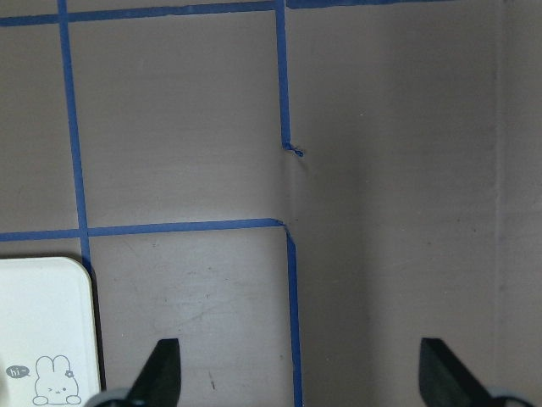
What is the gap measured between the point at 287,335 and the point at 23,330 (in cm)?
31.4

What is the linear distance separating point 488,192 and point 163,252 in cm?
38.0

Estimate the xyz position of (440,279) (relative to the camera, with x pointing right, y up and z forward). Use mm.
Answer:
(196, -87, 459)

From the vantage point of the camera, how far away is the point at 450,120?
44.1cm

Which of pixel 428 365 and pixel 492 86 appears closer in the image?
pixel 428 365

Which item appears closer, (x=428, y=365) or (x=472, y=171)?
(x=428, y=365)

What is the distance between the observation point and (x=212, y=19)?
1.415 ft

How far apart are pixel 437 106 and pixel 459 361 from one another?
1.224ft

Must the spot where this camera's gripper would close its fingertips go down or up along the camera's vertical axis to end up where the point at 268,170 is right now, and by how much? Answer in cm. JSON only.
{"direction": "up", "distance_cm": 9.7}

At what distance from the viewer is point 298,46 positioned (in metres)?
0.433

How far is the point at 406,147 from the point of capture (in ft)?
1.456

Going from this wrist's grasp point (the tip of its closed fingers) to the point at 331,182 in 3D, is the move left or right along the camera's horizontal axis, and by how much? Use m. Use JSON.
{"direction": "right", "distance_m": 0.054}

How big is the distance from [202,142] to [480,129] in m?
0.313

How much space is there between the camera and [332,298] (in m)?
0.462

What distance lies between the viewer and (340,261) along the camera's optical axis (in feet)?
1.500

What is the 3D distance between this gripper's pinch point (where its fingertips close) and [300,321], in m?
0.316

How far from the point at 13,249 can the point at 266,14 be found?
39.5 centimetres

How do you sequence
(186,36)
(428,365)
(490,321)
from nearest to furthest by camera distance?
(428,365) → (186,36) → (490,321)

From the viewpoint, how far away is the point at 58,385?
47.2cm

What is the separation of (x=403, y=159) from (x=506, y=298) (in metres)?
0.205

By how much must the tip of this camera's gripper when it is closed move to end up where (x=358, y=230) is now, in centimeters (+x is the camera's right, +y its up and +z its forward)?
(8.6, 2.9, 29.3)

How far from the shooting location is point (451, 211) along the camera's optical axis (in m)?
0.451

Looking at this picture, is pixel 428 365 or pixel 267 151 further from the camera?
pixel 267 151

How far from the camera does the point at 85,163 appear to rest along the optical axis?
0.448m

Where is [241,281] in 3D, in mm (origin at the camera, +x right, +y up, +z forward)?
(-37, -89, 460)

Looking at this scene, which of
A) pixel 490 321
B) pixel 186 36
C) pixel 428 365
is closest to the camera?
pixel 428 365

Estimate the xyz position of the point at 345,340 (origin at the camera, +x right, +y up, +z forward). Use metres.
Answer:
(0.086, -0.161, 0.467)
